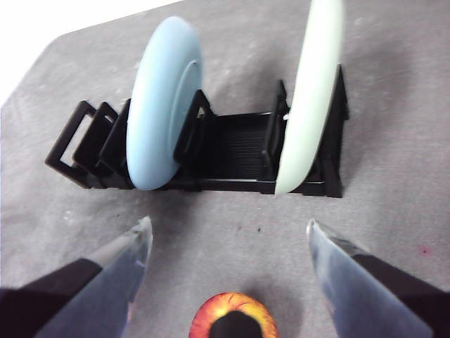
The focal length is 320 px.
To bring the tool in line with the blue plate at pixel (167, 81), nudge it left.
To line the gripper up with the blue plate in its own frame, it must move 1.6 inches up.
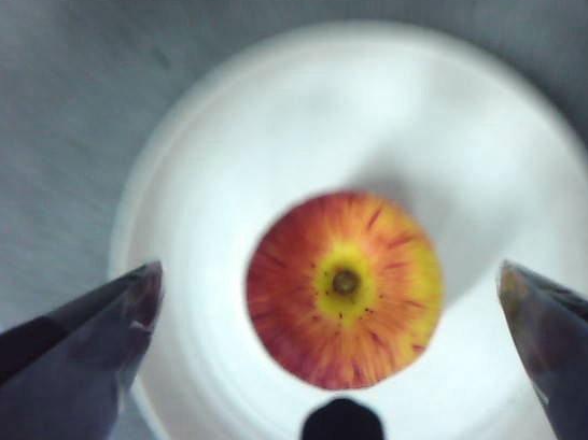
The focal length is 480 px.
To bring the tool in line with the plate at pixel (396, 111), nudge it right.
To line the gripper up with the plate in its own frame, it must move 1.0 inches up.
